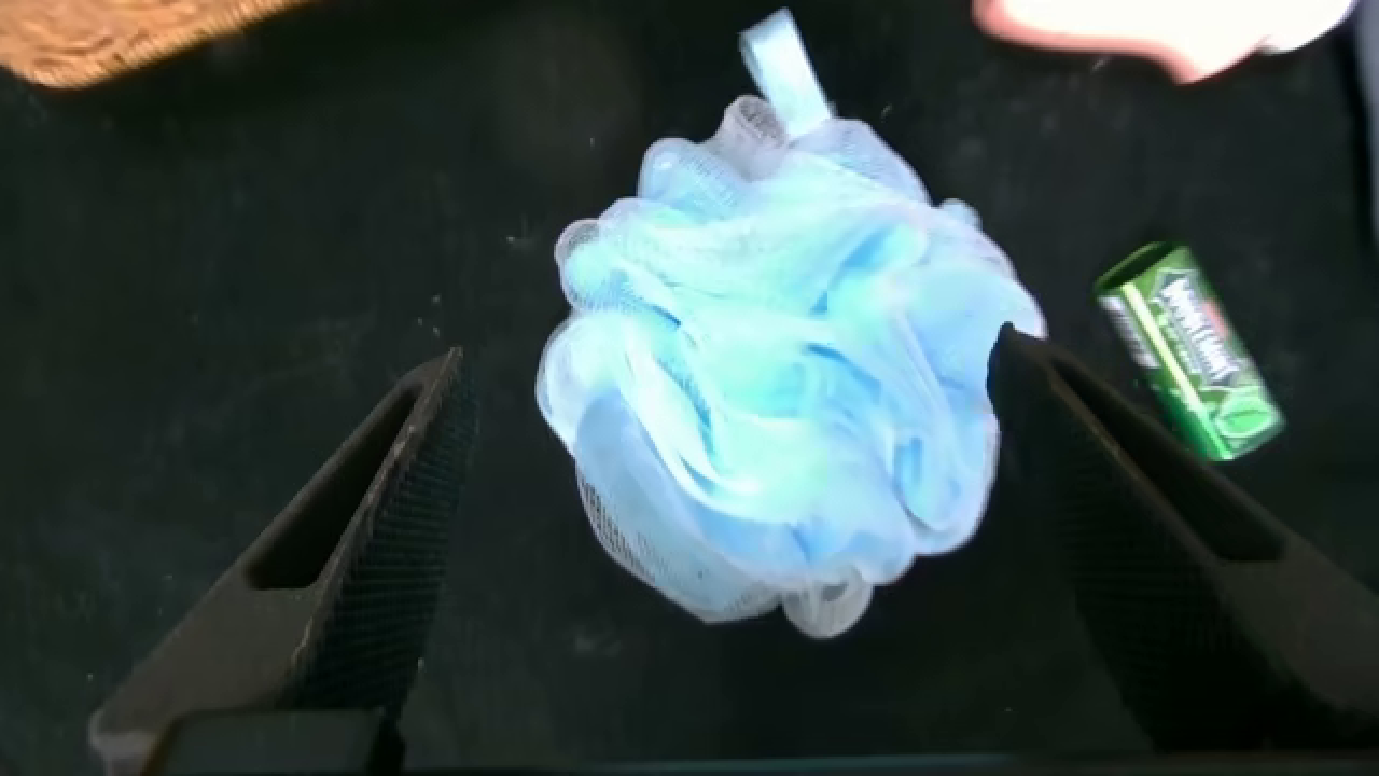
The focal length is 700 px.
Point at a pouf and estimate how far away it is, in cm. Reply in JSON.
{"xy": [776, 410], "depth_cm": 16.0}
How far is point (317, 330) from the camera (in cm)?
24.6
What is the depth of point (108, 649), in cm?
26.1
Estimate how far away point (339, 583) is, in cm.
7.4
